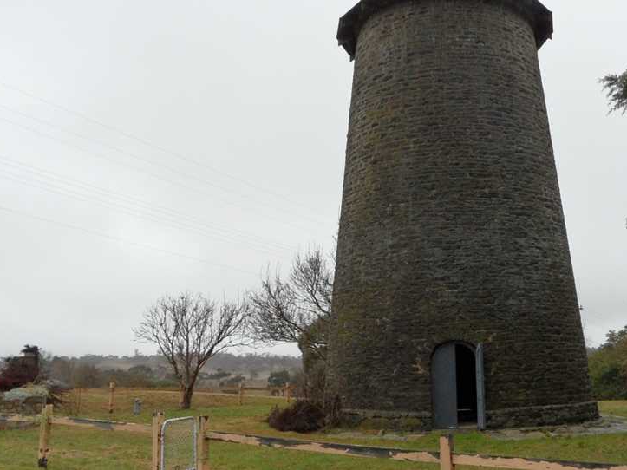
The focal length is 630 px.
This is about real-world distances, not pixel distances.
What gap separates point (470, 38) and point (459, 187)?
3677 millimetres

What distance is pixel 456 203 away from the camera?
13.4 meters

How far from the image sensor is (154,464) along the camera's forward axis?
277 inches

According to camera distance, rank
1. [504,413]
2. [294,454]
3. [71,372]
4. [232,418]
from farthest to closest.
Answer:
[71,372] → [232,418] → [504,413] → [294,454]

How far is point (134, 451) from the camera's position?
11040 mm

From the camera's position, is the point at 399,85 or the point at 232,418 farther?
the point at 232,418

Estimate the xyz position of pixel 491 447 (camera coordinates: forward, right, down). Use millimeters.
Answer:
(10854, 3083, 3675)

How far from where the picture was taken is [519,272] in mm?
13301

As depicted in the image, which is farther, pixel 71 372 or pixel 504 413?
pixel 71 372

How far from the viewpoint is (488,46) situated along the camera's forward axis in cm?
1452

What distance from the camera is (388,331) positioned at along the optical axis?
13396 millimetres

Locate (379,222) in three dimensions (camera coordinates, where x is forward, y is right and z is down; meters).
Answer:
(14.04, 1.48, -0.28)

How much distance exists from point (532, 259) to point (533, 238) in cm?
49

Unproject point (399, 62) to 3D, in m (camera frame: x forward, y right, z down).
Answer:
(14.67, 2.01, -4.04)

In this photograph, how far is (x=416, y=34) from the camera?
14648 millimetres

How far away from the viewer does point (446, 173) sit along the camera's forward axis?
13632 millimetres

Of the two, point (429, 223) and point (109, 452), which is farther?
point (429, 223)

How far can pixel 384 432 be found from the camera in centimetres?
1281

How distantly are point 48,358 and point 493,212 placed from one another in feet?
147

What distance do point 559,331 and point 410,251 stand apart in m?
3.71

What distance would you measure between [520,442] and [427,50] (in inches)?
341

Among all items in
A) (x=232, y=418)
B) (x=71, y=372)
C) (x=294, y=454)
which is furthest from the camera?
(x=71, y=372)

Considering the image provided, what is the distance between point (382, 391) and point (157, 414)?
711 centimetres
